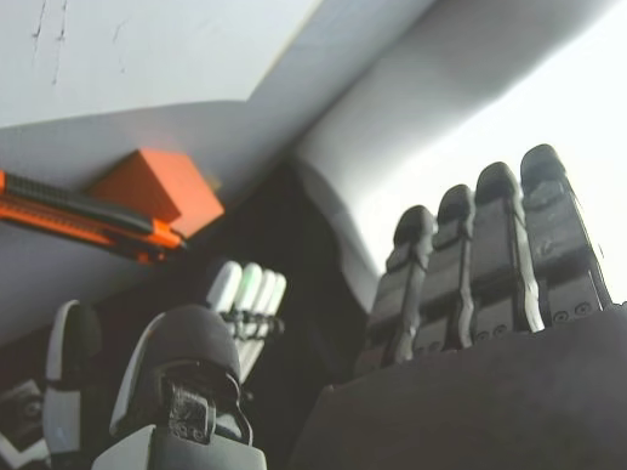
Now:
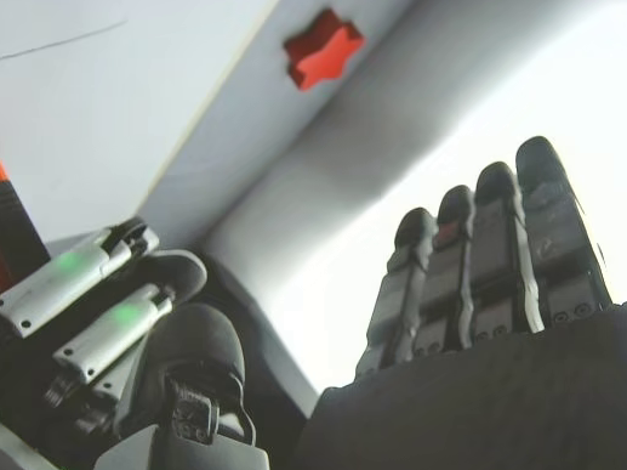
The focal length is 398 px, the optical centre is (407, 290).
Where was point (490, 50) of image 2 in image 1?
out of view
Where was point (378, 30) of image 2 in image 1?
out of view
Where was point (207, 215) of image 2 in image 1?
[310, 107]
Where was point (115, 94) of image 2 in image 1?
out of view
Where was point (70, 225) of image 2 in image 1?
[201, 85]
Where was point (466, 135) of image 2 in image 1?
[614, 23]
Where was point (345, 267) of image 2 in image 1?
[444, 176]
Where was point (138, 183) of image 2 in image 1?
[270, 45]
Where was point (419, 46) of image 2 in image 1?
out of view
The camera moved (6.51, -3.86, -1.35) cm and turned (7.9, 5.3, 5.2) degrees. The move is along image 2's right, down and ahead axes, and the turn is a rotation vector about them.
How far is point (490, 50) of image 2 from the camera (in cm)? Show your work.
Match in image 1: out of view, so can't triangulate
Depth ≈ 35.1 cm
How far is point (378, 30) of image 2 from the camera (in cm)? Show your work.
Match in image 1: out of view, so can't triangulate
Depth ≈ 35.1 cm
